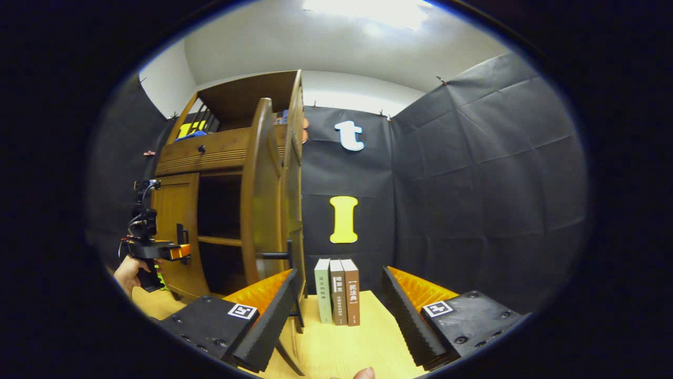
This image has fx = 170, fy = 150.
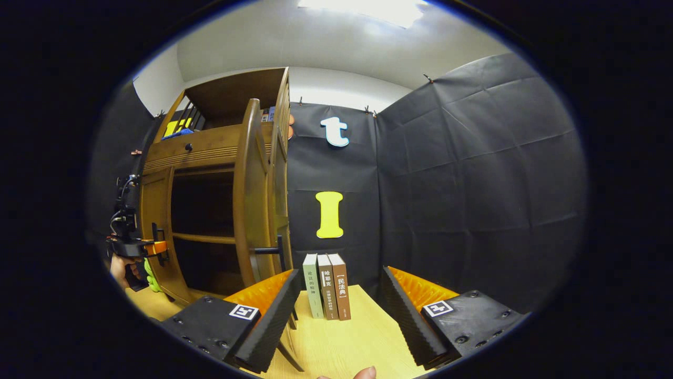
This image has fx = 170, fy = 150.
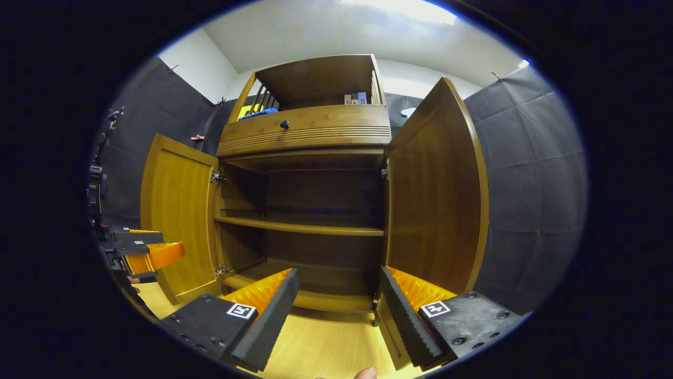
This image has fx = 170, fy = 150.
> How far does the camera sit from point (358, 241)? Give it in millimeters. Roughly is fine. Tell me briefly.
Its depth is about 733 millimeters.
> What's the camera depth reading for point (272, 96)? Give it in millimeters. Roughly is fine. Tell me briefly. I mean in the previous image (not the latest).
Roughly 732 millimeters.
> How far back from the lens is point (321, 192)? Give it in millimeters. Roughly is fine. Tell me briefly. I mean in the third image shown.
776 millimeters, roughly.
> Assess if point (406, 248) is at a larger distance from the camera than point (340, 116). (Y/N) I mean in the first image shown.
N
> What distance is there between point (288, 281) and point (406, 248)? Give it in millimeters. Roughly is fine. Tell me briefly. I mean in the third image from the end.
Just about 982 millimeters.
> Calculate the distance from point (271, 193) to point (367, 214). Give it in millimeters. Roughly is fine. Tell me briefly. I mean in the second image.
They're about 792 millimeters apart.
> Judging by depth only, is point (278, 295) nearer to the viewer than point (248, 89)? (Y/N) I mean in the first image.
Y
